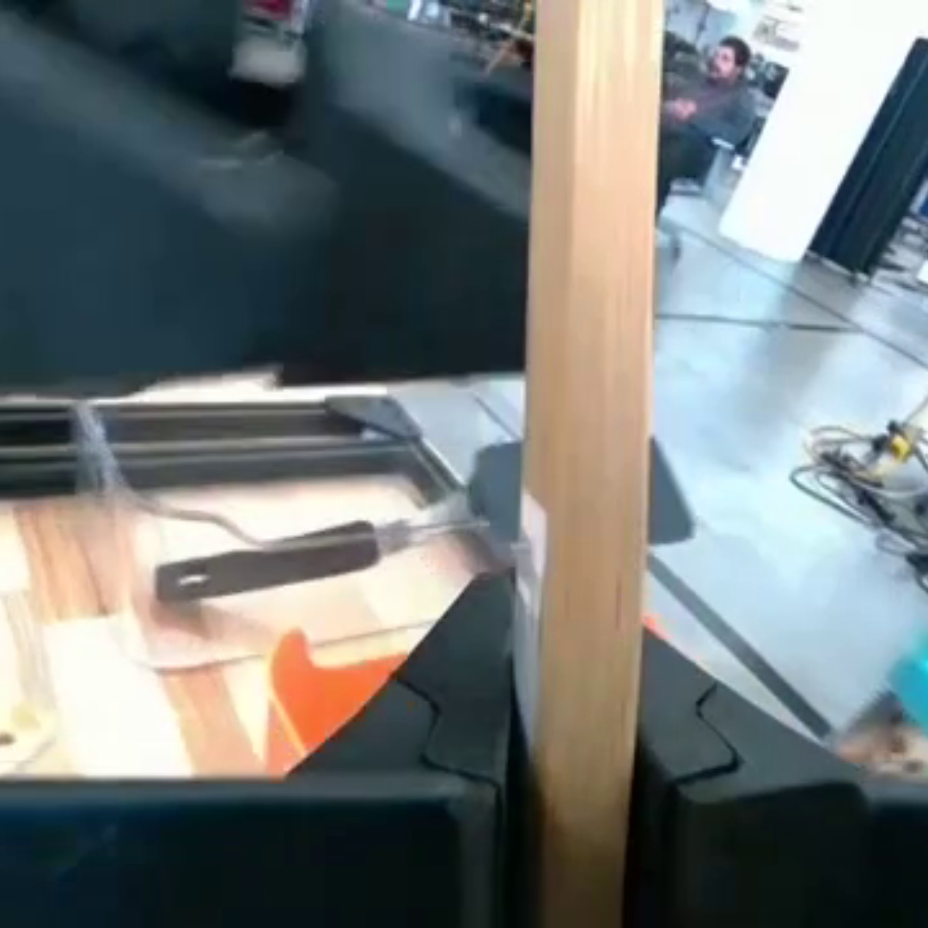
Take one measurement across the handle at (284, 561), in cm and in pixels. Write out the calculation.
True size ≈ 11.7 cm
Edge pixels: (158, 589), (377, 541)
Size in pixels = √((377 − 158)² + (589 − 541)²) = 224 px
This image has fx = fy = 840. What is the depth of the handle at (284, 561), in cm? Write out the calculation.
Distance from the camera = focal length × true size ÷ size in pixels = 840 × 11.7 ÷ 224 = 43.9 cm
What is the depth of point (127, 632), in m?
0.422
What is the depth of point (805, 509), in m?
2.906
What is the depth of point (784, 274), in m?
5.484
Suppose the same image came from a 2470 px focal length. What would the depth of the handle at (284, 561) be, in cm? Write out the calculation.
Distance from the camera = focal length × true size ÷ size in pixels = 2470 × 11.7 ÷ 224 = 129.0 cm
